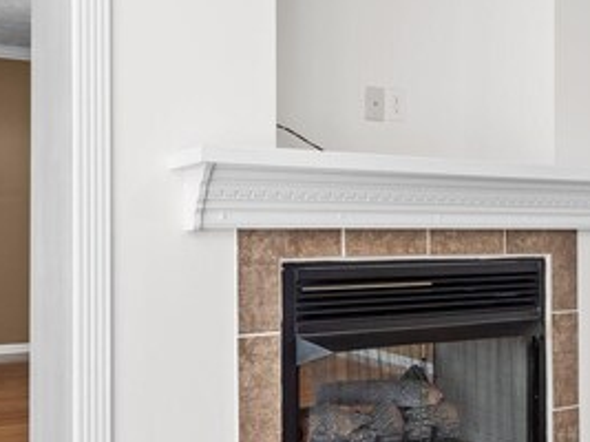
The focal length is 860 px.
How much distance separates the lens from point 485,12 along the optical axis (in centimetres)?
303

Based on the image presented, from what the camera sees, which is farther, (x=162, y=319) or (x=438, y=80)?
(x=438, y=80)

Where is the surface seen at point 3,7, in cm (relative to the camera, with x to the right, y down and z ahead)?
(-203, -149, 615)

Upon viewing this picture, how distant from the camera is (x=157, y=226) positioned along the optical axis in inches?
84.7

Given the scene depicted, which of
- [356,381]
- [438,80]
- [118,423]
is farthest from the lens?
[438,80]

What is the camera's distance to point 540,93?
282cm

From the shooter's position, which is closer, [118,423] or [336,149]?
[118,423]

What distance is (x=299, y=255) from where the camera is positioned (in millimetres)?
2347

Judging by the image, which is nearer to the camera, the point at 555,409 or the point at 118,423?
the point at 118,423

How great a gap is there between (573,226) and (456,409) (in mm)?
704

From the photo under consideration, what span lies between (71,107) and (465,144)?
4.92ft

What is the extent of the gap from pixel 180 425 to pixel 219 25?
1.02 m

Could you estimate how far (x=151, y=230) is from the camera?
2.15 m

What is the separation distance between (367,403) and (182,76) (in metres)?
1.09

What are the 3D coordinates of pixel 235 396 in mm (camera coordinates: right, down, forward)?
(-153, 460, 2246)

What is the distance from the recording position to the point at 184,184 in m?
2.15

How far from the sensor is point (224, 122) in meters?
2.23

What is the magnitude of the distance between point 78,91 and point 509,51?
5.12ft

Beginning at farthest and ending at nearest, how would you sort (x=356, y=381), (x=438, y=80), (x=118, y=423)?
1. (x=438, y=80)
2. (x=356, y=381)
3. (x=118, y=423)

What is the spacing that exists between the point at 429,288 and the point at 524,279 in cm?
38

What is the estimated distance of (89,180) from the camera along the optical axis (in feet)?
6.74

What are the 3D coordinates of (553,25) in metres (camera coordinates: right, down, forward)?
(0.85, -0.64, 2.78)

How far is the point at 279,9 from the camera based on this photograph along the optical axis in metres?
2.76
